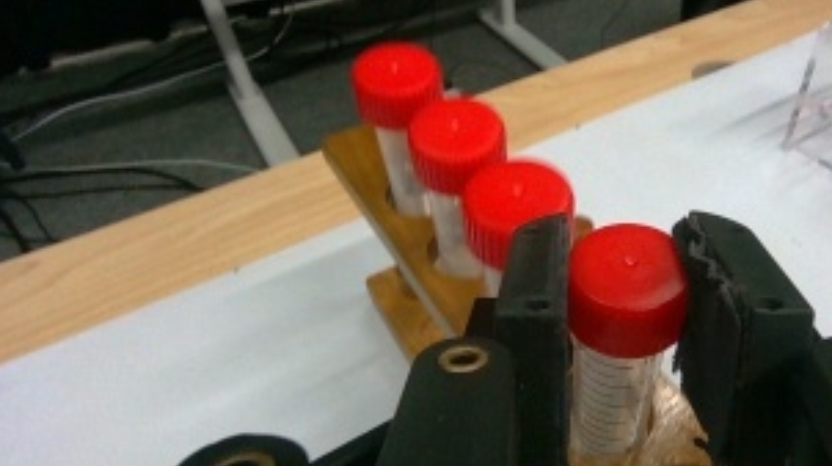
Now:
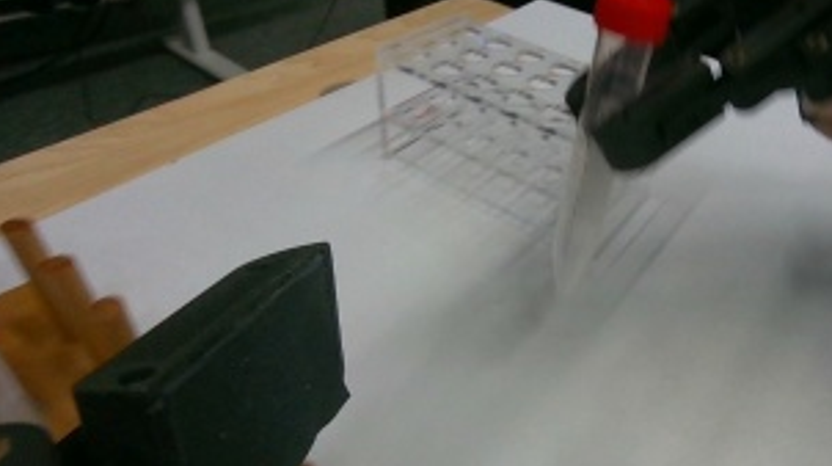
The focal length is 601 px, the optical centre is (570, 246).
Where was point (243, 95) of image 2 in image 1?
[619, 66]
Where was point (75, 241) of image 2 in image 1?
hidden
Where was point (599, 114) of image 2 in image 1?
moved
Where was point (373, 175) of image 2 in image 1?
[772, 165]
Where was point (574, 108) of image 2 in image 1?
moved
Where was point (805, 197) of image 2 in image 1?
out of view
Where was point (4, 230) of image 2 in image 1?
hidden
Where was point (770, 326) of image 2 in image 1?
out of view
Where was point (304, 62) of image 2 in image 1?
[672, 38]
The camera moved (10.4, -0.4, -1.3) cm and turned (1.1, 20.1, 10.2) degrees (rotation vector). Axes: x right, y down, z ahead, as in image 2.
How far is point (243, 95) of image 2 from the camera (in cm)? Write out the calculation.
Same point in image 1: (619, 66)
Lens distortion: small
Corrected for the turn = (619, 66) rotated by (-1.1, -20.1, -10.2) degrees = (372, 84)
Shift in x = 372 - 243 = 129 px
Pixels from centre = 372 - 570 = -198 px
Depth = (focal length × move right - pixels from centre × move ahead) / shift = (601 × 10.4 - (-198) × (-1.3)) / 129 = (6250.4 - 257.4) / 129 = 5993 / 129 = 46.5 cm
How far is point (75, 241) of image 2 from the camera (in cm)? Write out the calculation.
Same point in image 1: hidden, so can't triangulate
Depth ≈ 29.9 cm
